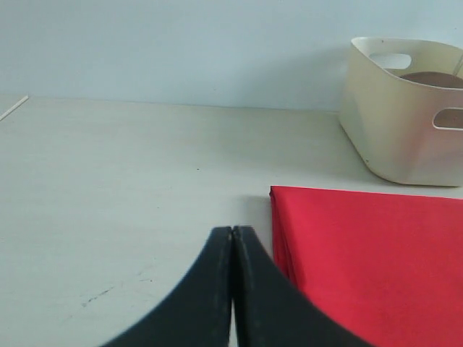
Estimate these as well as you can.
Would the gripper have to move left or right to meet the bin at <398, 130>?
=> I'm going with right.
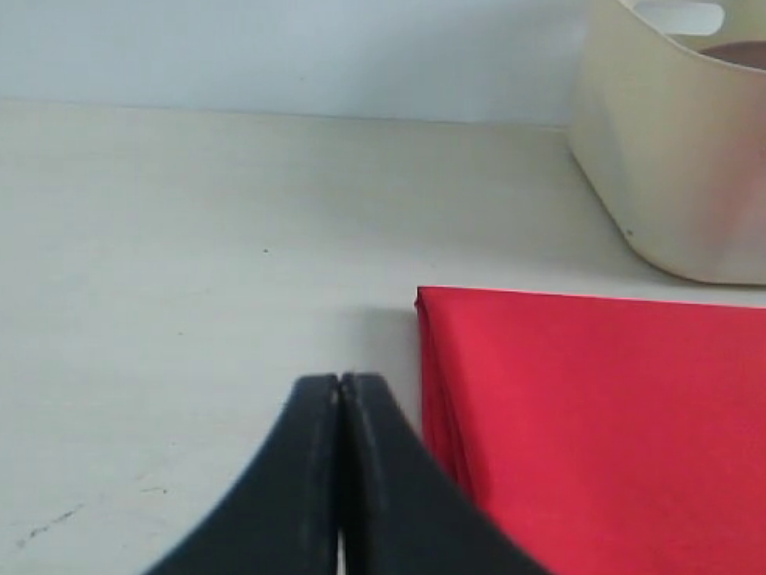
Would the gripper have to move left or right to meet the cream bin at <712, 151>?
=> I'm going with right.
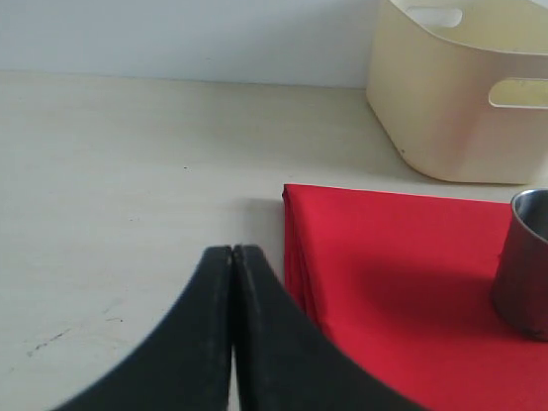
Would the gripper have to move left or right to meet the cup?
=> I'm going with right.
